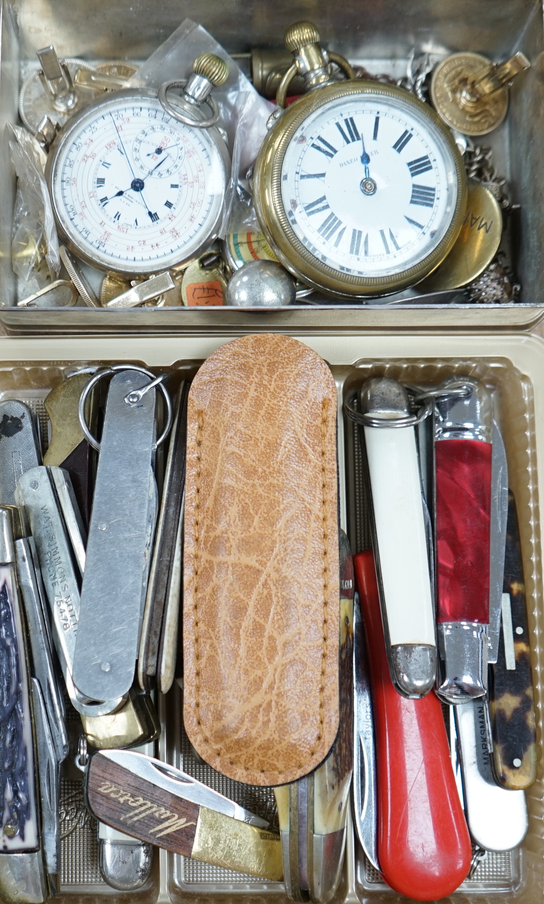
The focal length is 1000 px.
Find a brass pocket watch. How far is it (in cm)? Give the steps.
Position in the image: (357, 180)
Opposite edges: (298, 23), (398, 288)
Size in the image = sqrt((398 - 298)^2 + (288 - 23)^2) = 283 px
Real size ≈ 8.1 cm
Distance = focal length * real size / size in the image = 1000 * 8.1 / 283 = 28.6 cm
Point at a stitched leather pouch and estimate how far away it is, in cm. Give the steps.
Position in the image: (262, 561)
Opposite edges: (259, 782), (262, 333)
Size in the image = sqrt((262 - 259)^2 + (782 - 333)^2) = 449 px
Real size ≈ 11.3 cm
Distance = focal length * real size / size in the image = 1000 * 11.3 / 449 = 25.2 cm
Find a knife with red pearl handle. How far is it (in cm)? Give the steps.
Position in the image: (463, 535)
Opposite edges: (461, 700), (463, 381)
Size in the image = sqrt((463 - 461)^2 + (700 - 381)^2) = 319 px
Real size ≈ 8.7 cm
Distance = focal length * real size / size in the image = 1000 * 8.7 / 319 = 27.3 cm
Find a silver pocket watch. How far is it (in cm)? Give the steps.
Position in the image: (143, 174)
Opposite edges: (89, 263), (217, 57)
Size in the image = sqrt((217 - 89)^2 + (263 - 57)^2) = 243 px
Real size ≈ 7.1 cm
Distance = focal length * real size / size in the image = 1000 * 7.1 / 243 = 29.2 cm
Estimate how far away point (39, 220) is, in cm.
30.1
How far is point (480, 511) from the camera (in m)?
0.273
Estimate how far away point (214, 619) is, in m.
0.250
